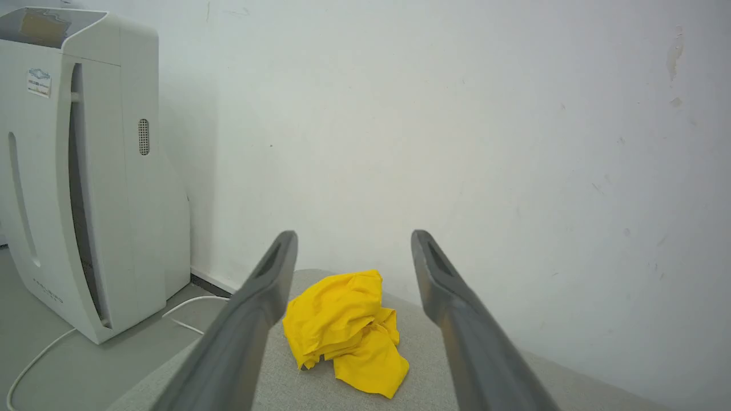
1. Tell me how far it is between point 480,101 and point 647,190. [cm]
about 35.0 cm
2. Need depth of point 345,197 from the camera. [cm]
about 73.6 cm
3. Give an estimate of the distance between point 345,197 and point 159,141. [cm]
about 49.3 cm
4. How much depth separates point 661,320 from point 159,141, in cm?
about 17.9 cm
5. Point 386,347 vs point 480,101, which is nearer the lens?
point 386,347
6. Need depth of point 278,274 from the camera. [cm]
about 8.2 cm
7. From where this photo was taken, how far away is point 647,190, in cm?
about 50.0 cm
